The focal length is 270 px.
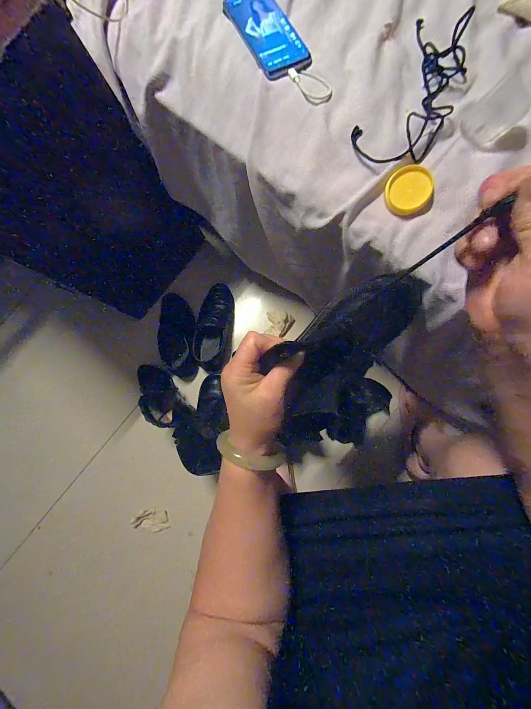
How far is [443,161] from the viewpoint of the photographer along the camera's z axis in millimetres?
350

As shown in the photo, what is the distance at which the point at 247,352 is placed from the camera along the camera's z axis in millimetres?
243

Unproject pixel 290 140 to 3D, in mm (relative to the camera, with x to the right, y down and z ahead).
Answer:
(36, -309, 391)

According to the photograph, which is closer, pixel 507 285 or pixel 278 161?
pixel 507 285

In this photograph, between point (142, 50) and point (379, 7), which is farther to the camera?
point (142, 50)

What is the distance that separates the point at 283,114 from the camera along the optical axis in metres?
0.386

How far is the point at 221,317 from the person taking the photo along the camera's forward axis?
2.853ft

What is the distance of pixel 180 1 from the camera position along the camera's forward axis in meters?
0.409

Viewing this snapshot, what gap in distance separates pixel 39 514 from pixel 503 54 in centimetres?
115.5

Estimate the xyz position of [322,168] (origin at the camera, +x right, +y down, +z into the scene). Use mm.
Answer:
(81, -264, 384)

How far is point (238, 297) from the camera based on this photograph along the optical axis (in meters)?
0.876

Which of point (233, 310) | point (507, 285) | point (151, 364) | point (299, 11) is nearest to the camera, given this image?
point (507, 285)

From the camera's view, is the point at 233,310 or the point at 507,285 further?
the point at 233,310

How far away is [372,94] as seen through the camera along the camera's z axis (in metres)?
0.363

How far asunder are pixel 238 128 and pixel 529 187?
1.310 ft

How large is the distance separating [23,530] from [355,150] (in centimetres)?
93.2

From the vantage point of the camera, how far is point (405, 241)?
36.0 cm

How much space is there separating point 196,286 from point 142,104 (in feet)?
1.395

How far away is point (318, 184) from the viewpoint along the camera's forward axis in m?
0.389

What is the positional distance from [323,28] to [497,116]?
0.284m

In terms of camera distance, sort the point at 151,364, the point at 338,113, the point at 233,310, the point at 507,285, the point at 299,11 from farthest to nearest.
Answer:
the point at 233,310 > the point at 151,364 > the point at 299,11 > the point at 338,113 > the point at 507,285

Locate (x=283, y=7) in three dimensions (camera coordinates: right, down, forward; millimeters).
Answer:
(27, -523, 406)

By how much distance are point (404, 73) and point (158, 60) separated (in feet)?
1.226
